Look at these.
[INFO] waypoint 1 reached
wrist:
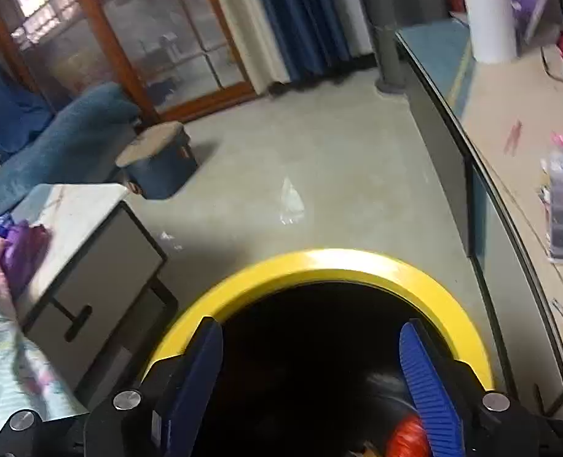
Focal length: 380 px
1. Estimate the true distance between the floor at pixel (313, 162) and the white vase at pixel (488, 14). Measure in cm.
My estimate is 90.2 centimetres.
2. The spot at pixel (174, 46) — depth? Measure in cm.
It's about 211.4 centimetres away.
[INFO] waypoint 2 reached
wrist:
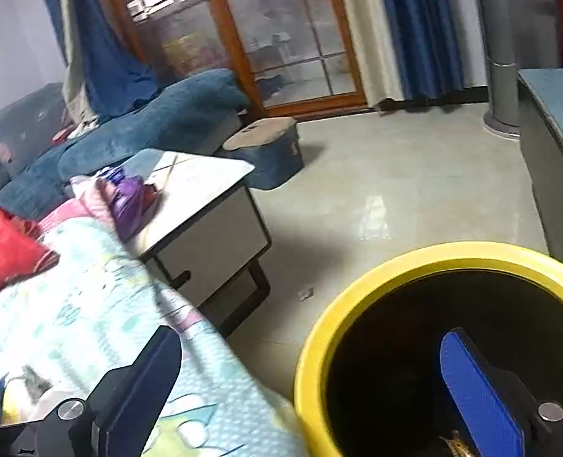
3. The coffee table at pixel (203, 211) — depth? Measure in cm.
It's about 86.9 centimetres away.
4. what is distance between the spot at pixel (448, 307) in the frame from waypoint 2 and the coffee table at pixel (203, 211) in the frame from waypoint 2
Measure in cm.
The distance is about 63.2 centimetres.
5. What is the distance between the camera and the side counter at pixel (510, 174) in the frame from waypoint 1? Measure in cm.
Depth: 41.3 centimetres.
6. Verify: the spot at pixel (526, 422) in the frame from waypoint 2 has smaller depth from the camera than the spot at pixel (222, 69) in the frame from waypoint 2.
yes
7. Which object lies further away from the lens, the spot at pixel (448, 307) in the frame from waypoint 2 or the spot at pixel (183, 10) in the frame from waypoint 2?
The spot at pixel (183, 10) in the frame from waypoint 2, it's more distant.
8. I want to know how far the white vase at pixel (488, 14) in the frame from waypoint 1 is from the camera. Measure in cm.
It's 56.7 centimetres away.
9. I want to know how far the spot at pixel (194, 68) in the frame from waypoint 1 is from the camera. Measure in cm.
It's 221.0 centimetres away.
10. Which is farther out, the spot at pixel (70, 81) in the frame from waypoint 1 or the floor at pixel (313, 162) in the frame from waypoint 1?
Probably the spot at pixel (70, 81) in the frame from waypoint 1.
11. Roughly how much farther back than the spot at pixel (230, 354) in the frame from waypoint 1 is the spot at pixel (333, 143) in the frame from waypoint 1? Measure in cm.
Around 112.4 centimetres, I think.
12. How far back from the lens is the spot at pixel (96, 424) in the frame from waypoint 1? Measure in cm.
The camera is 6.5 centimetres from the spot at pixel (96, 424) in the frame from waypoint 1.
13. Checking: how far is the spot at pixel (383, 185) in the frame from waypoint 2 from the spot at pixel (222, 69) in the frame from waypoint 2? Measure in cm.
About 145.5 centimetres, straight-line.
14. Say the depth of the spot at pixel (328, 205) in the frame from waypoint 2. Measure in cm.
About 144.6 centimetres from the camera.
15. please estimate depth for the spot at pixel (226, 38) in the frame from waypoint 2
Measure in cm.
225.1 centimetres.
